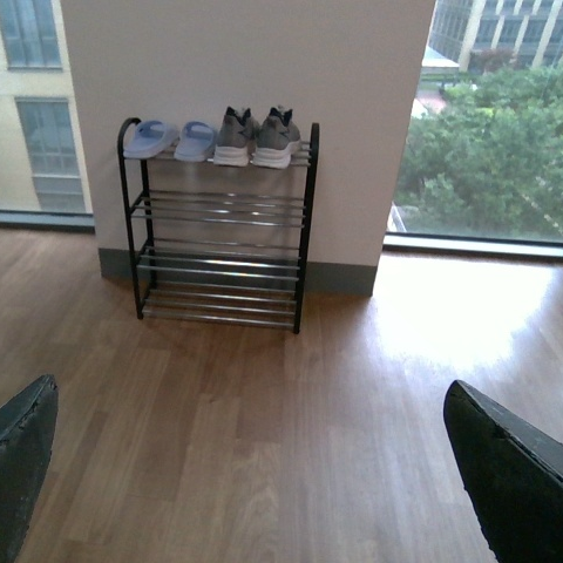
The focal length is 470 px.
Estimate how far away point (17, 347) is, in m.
1.42
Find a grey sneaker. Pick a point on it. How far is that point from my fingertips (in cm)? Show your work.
Where the fingertips would meet: at (250, 392), depth: about 10.0 cm
Grey sneaker: at (277, 141), depth: about 116.6 cm
Forward = object depth - fingertip depth = 116.6 - 10.0 = 106.6 cm
Right of the fingertips: about 15.1 cm
Down from the fingertips: about -38.7 cm
Total distance = sqrt(forward^2 + right^2 + down^2) = sqrt(106.6^2 + 15.1^2 + (-38.7)^2) = 114.4 cm
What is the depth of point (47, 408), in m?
0.09
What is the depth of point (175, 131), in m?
1.27
